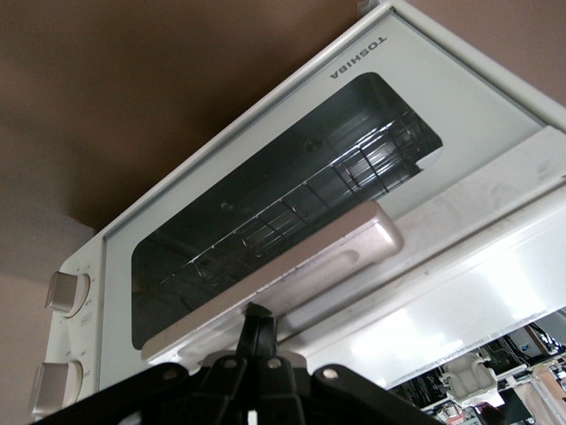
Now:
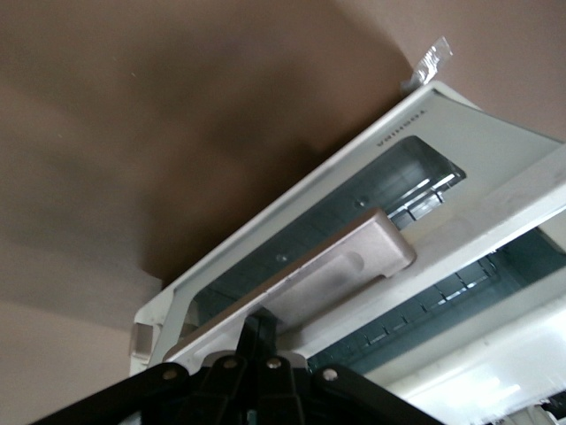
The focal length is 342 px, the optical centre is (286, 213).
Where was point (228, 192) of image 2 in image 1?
[164, 127]
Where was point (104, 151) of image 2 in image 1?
out of view
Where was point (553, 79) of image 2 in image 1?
[520, 20]
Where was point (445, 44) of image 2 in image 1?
out of view
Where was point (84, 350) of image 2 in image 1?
[8, 307]
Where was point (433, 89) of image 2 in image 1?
[392, 8]
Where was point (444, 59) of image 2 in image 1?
out of view
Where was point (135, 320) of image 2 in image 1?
[60, 270]
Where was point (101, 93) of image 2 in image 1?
out of view
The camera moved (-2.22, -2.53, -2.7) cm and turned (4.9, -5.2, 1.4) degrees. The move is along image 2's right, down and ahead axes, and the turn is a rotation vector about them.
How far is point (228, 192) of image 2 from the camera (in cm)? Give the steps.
Same point in image 1: (164, 127)
Lens distortion: small
Without the rotation = (164, 127) rotated by (-4.9, 5.2, -1.4) degrees = (198, 162)
Parallax in x = 198 - 228 = -30 px
Pixels from centre = 198 - 286 = -88 px
Depth = (focal length · move right - pixels from centre · move ahead) / parallax = (342 · (-2.22) - (-88) · (-2.7)) / (-30) = (-759.24 - 237.6) / (-30) = -996.84 / (-30) = 33.2 cm
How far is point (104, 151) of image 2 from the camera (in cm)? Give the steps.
Same point in image 1: out of view, so can't triangulate
Depth by eye ≈ 26.4 cm
